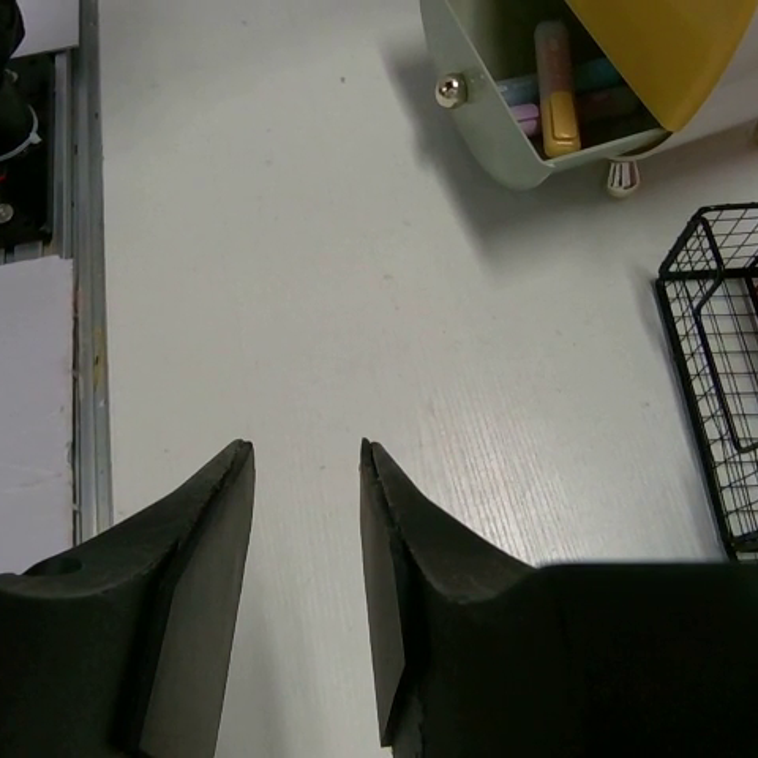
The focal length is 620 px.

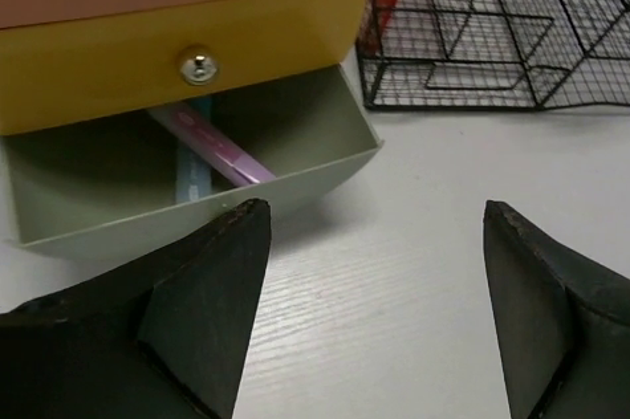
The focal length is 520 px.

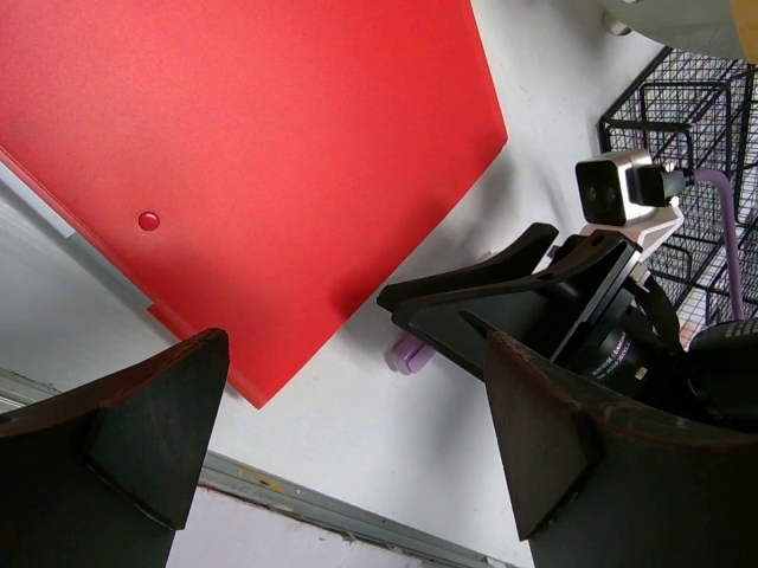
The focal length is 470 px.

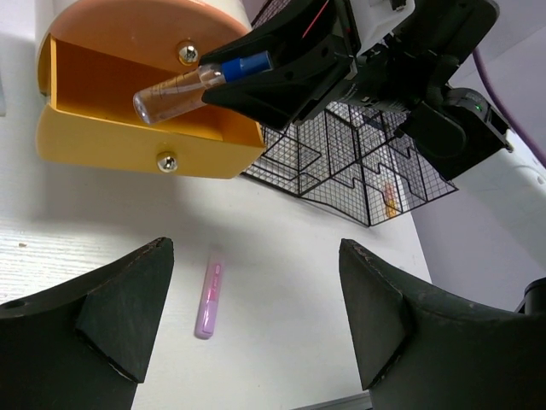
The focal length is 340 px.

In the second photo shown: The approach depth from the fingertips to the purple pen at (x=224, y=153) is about 151 mm.
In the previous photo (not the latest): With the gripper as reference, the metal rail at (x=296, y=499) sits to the left.
